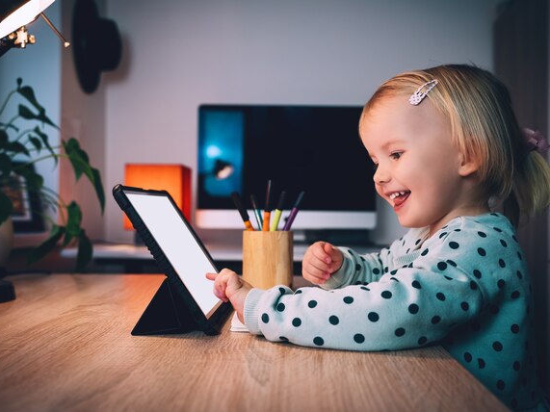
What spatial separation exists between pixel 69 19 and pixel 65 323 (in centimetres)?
157

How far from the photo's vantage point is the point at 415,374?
407 millimetres

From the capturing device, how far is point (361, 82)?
207 centimetres

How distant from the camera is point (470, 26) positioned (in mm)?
2052

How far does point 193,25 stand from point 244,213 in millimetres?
1632

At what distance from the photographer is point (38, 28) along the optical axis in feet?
5.47

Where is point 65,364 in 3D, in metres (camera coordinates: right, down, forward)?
(-0.20, 0.15, 0.44)

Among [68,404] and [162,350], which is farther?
[162,350]

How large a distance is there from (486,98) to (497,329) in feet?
1.07

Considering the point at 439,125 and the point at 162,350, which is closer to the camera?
the point at 162,350

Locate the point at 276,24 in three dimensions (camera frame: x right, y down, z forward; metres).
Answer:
(0.01, -0.83, 2.08)

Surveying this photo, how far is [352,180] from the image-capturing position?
1.74 meters

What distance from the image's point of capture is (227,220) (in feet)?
5.68

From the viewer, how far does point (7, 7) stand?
130 cm

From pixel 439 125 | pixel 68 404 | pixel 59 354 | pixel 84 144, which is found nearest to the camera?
pixel 68 404

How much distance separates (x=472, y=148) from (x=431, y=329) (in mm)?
290

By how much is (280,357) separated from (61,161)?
4.94 feet

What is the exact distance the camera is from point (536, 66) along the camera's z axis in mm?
1705

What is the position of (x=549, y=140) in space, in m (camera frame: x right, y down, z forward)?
(0.99, -0.24, 1.63)

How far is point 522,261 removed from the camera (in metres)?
0.58

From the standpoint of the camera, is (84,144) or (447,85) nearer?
(447,85)

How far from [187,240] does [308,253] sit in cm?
21

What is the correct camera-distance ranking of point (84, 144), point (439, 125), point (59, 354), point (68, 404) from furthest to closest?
point (84, 144) → point (439, 125) → point (59, 354) → point (68, 404)
